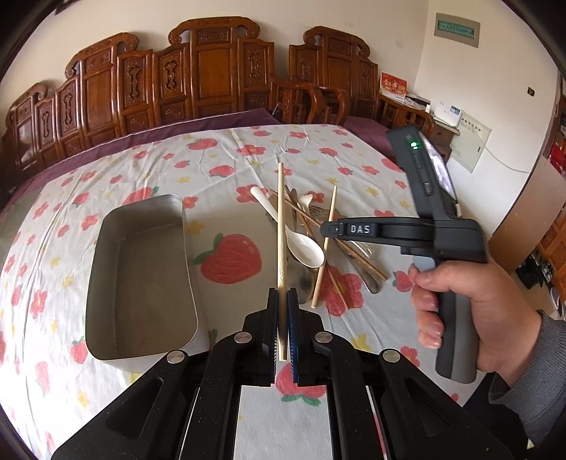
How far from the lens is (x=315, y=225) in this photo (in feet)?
1.010

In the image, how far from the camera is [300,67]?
1031 mm

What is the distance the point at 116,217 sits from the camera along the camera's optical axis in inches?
9.41

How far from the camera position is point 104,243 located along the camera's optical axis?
0.212 m

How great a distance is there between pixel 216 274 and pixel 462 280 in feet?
0.808

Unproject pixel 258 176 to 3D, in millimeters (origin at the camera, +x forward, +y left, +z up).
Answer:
(403, 46, 123)

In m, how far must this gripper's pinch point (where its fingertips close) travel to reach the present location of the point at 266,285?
0.121

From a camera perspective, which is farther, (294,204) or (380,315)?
(294,204)

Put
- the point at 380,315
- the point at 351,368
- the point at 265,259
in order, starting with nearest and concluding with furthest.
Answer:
the point at 351,368, the point at 380,315, the point at 265,259

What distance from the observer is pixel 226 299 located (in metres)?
0.231

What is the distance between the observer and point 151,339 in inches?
7.25

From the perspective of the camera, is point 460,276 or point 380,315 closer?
point 460,276

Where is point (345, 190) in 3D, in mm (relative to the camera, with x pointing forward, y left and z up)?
(400, -121, 97)

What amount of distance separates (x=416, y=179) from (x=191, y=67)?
4.234 ft

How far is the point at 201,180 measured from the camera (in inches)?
15.08

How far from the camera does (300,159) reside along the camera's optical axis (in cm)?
47.1

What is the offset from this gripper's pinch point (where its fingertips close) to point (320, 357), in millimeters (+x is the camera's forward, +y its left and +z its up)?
(-56, -15, -10)

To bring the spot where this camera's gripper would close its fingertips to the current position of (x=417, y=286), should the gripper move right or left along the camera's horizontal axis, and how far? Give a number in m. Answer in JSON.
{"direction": "right", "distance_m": 0.113}

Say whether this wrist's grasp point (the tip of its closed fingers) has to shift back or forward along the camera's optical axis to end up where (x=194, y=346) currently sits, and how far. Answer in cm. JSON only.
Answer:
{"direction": "forward", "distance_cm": 2.2}

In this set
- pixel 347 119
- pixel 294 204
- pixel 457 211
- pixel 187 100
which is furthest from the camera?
pixel 347 119

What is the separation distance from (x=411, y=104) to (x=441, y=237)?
5.905 feet

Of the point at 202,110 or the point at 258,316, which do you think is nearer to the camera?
the point at 258,316

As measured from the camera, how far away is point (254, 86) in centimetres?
101.9

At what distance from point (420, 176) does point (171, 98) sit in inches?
50.32

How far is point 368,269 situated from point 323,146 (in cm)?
39.6

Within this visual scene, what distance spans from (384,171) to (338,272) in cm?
36.6

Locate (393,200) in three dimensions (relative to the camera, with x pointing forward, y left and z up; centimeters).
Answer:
(40.3, -23.0, 8.4)
